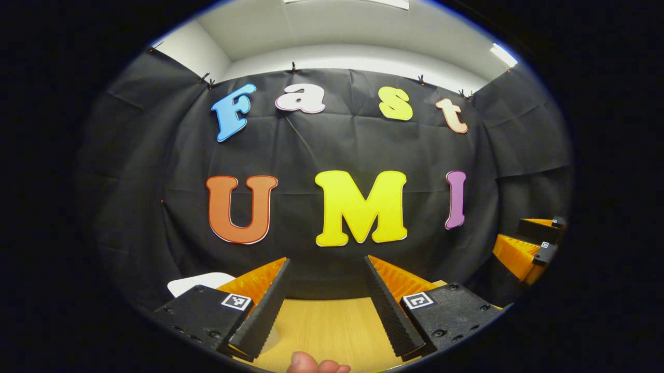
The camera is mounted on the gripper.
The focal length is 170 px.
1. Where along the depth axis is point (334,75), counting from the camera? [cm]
It's 66.4 cm away.
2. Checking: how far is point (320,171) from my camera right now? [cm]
Estimated at 58.5 cm.
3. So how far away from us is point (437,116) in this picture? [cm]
About 64.8 cm.
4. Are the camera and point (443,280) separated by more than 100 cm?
No
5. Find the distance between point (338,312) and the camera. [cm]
Its depth is about 48.3 cm.
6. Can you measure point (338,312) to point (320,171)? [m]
Roughly 0.634 m in a straight line.
